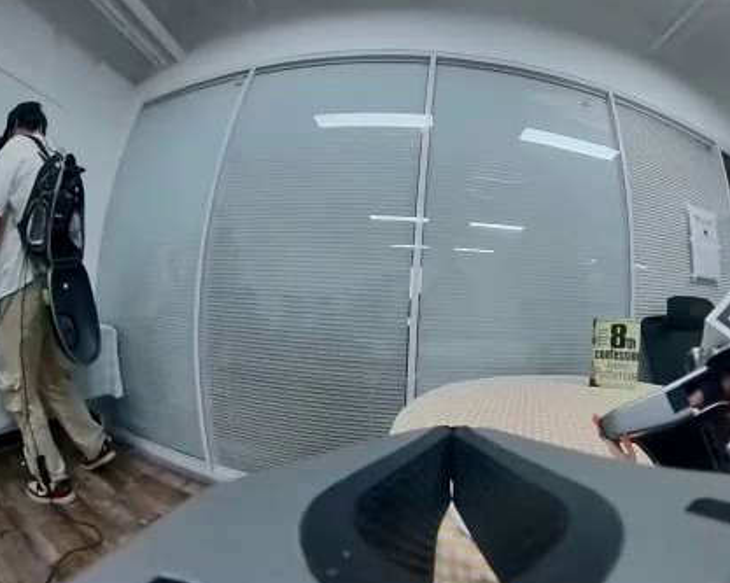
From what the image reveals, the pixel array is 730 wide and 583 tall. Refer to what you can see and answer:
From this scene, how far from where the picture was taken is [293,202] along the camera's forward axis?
126.4cm

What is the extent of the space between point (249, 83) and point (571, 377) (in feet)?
7.627

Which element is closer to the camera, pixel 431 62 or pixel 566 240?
pixel 566 240

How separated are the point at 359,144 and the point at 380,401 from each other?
1.201 m

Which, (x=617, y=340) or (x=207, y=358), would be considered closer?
(x=617, y=340)

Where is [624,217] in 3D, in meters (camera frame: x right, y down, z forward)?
(1.286, -0.406, 0.905)

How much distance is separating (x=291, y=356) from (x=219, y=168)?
3.512 ft

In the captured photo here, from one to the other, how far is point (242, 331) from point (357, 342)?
1.875 feet

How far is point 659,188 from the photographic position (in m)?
0.849

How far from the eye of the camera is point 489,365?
1.024 meters

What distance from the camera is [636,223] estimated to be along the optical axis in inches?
34.76

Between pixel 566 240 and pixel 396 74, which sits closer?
pixel 566 240

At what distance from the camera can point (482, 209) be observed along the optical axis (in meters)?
1.075

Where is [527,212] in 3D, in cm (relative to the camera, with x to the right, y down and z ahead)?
(72.5, -37.7, 102.7)

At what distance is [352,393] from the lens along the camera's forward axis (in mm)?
1144

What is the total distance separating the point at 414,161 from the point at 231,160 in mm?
979

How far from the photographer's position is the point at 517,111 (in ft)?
3.499

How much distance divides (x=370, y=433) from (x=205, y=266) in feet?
3.748

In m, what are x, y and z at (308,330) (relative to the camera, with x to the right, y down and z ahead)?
(-0.251, 0.169, 1.203)

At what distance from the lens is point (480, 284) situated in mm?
1056

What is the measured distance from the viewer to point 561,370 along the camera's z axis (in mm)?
945
